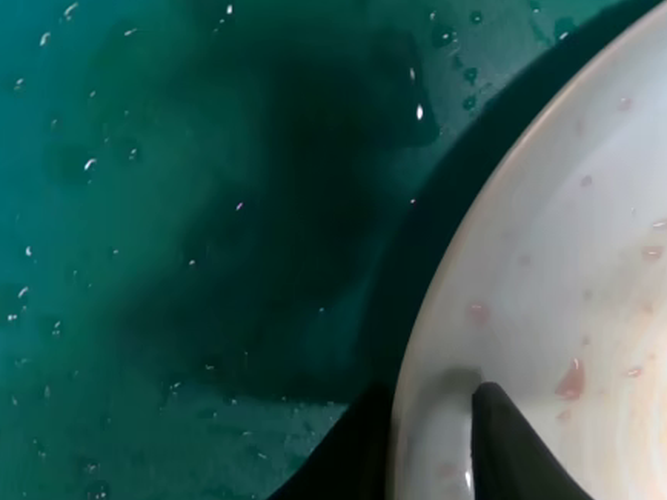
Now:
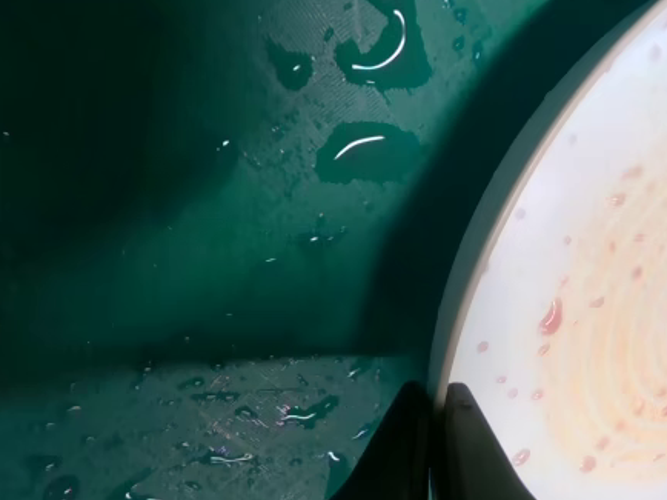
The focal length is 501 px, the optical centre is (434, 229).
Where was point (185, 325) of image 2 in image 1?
[204, 348]
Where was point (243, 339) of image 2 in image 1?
[254, 369]
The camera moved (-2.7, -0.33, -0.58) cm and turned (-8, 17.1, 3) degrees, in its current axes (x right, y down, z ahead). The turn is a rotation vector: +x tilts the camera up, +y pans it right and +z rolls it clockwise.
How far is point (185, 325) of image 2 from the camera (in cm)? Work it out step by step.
Match in image 1: (204, 348)
Lens distortion: small
Without the rotation = (204, 348) rotated by (8, -17.1, -3) degrees = (4, 311)
Shift in x = 4 - 185 = -181 px
Pixels from centre = 4 - 434 = -430 px
Depth = (focal length * move right - pixels from centre * move ahead) / shift = (501 * (-2.7) - (-430) * (-0.58)) / (-181) = (-1352.7 - 249.4) / (-181) = -1602.1 / (-181) = 8.9 cm
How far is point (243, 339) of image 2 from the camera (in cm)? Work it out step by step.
Match in image 1: (254, 369)
Lens distortion: small
Without the rotation = (254, 369) rotated by (8, -17.1, -3) degrees = (76, 327)
Shift in x = 76 - 243 = -167 px
Pixels from centre = 76 - 434 = -358 px
Depth = (focal length * move right - pixels from centre * move ahead) / shift = (501 * (-2.7) - (-358) * (-0.58)) / (-167) = (-1352.7 - 207.64) / (-167) = -1560.34 / (-167) = 9.3 cm
